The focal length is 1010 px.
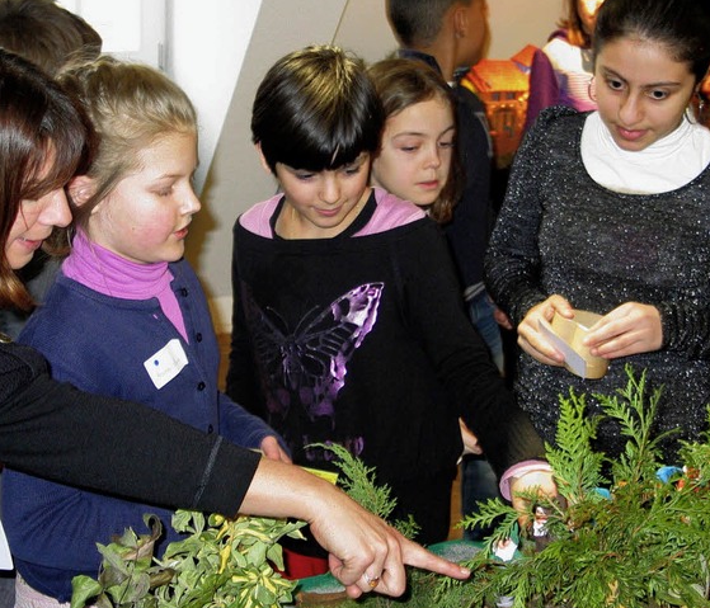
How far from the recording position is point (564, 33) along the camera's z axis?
320 centimetres

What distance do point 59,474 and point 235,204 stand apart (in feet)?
11.3

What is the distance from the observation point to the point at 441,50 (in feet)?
10.1

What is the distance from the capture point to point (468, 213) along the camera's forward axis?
273cm

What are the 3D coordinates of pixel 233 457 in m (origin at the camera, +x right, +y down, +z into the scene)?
(-0.15, 0.19, 1.22)

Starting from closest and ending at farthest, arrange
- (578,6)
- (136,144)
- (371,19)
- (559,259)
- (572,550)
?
(572,550) < (136,144) < (559,259) < (578,6) < (371,19)

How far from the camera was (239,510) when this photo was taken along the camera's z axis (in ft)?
3.99

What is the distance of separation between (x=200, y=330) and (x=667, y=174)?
2.80ft

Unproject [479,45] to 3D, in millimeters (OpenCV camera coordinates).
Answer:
(394, -821, 3214)

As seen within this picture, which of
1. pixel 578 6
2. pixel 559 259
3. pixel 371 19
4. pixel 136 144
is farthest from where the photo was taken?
pixel 371 19

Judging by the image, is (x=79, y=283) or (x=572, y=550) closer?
(x=572, y=550)

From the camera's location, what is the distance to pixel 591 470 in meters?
1.22

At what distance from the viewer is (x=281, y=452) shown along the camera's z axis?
1652 mm

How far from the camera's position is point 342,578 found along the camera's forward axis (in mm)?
1270

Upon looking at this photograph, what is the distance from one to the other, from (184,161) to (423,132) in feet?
2.90

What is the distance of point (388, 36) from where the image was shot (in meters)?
4.45

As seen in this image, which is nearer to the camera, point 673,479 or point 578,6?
point 673,479

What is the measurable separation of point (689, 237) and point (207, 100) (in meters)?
2.92

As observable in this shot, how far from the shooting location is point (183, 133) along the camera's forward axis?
1585mm

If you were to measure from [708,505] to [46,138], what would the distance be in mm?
892

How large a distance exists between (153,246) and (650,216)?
85cm

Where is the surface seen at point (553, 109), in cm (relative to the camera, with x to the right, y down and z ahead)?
(38, -37, 196)
